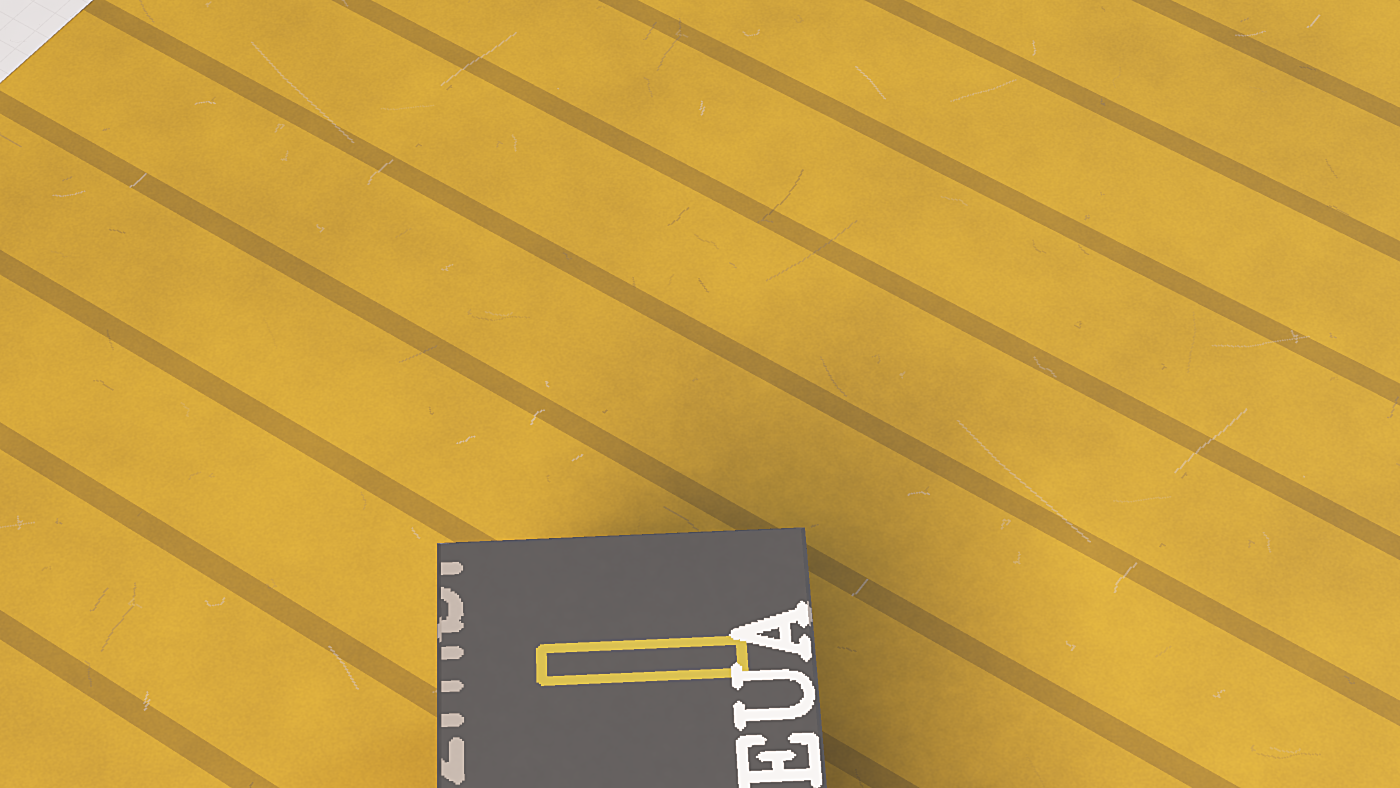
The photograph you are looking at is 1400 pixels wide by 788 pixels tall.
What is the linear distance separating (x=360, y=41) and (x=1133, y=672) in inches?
10.87

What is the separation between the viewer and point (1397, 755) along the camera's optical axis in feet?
2.41

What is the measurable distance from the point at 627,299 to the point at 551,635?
0.27m

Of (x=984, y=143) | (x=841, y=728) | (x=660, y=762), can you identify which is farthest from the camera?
(x=984, y=143)

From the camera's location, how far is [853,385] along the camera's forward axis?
79.8 cm

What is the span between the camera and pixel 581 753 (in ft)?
1.78

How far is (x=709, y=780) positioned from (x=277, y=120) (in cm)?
35.8

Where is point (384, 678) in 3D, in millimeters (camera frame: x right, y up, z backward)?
(-73, -65, -747)

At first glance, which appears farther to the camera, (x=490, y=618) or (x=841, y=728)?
(x=841, y=728)

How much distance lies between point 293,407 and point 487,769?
0.27 meters

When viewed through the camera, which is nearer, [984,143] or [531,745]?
[531,745]

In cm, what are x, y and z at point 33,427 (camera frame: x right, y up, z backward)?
(-16.2, -0.8, -79.2)

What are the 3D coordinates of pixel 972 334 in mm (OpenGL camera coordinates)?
(68, 15, -808)

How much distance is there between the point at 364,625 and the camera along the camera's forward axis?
75.6 centimetres

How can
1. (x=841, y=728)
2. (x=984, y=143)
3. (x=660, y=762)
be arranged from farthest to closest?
1. (x=984, y=143)
2. (x=841, y=728)
3. (x=660, y=762)

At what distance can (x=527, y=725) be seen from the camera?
0.55 metres

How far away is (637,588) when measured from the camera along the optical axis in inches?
22.22

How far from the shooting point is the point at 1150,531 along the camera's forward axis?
77.1 centimetres

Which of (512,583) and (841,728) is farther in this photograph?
(841,728)

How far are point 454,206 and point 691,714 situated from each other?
30.9 centimetres

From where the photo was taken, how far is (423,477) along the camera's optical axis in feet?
2.56

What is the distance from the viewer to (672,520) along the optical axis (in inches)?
30.47
